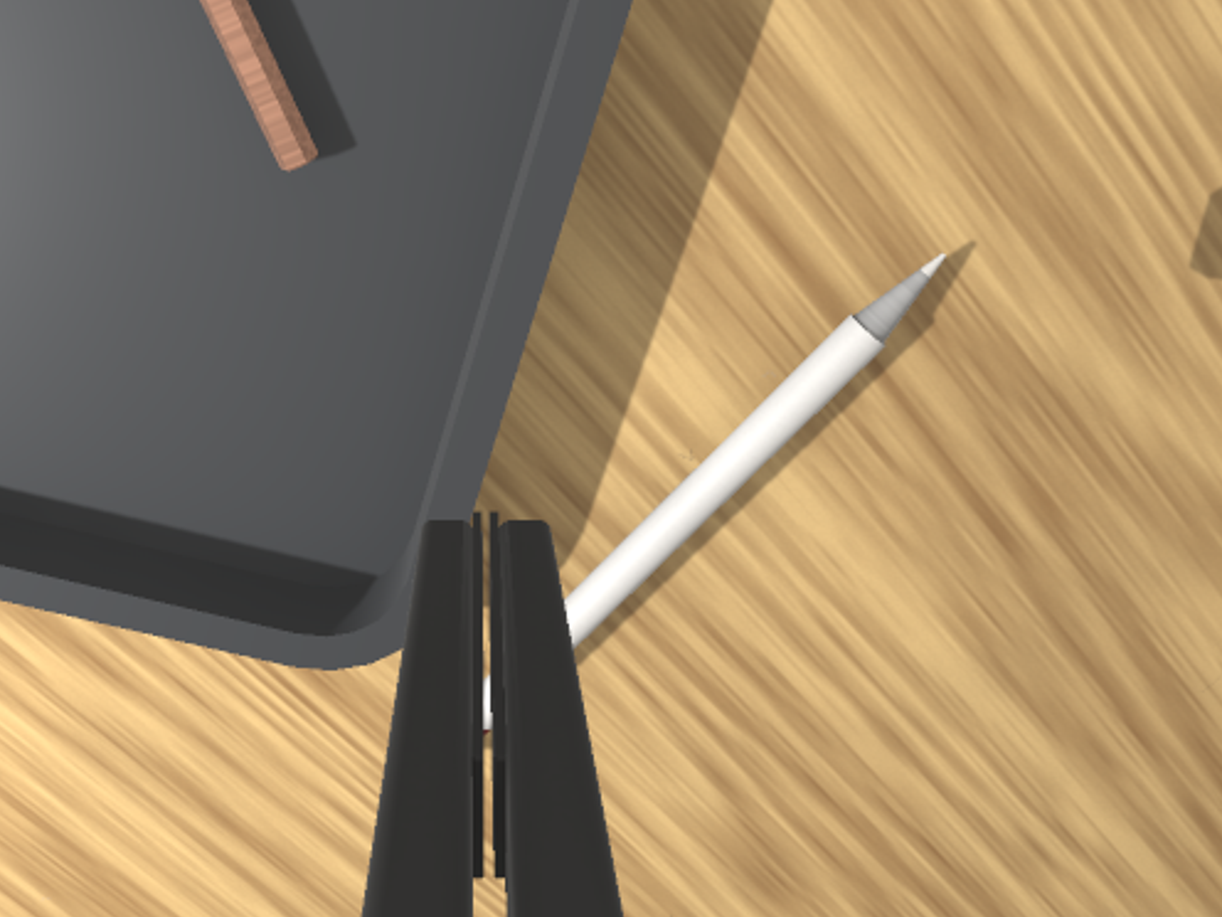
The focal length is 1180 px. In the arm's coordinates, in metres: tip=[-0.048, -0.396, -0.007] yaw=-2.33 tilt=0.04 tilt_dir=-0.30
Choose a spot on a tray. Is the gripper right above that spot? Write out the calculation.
Tray: pixel (107, 195)
Spot straight below the gripper: (488, 358)
Error right in the image ≈ -0.062 m
Error up in the image ≈ 0.022 m
Image right, in the arm's axes = (cos(yaw), sin(yaw)) = (cos(-2.33), sin(-2.33)) = (-0.688, -0.725)
Image up, in the arm's axes = (-sin(yaw), cos(yaw)) = (0.725, -0.688)
Move = error right · image right + error up · image up = -0.062 · (-0.688, -0.725) + 0.022 · (0.725, -0.688) = (0.059, 0.030) m
Goal = tip + move = (-0.048, -0.396) + (0.059, 0.030) = (0.011, -0.366) m
Length of the move = √(0.059² + 0.030²) = 0.066 m
Lined up (within 0.02 m)? 0.066 ≥ 0.02, so no
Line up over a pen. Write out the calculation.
Pen: pixel (737, 457)
Spot straight below the gripper: (488, 358)
Error right in the image ≈ 0.043 m
Error up in the image ≈ -0.023 m
Image right, in the arm's axes = (cos(yaw), sin(yaw)) = (cos(-2.33), sin(-2.33)) = (-0.688, -0.725)
Image up, in the arm's axes = (-sin(yaw), cos(yaw)) = (0.725, -0.688)
Move = error right · image right + error up · image up = 0.043 · (-0.688, -0.725) + (-0.023) · (0.725, -0.688) = (-0.046, -0.015) m
Goal = tip + move = (-0.048, -0.396) + (-0.046, -0.015) = (-0.094, -0.411) m
Length of the move = √((-0.046)² + (-0.015)²) = 0.048 m
Lined up to begin with (within 0.02 m)? 0.048 ≥ 0.02, so no
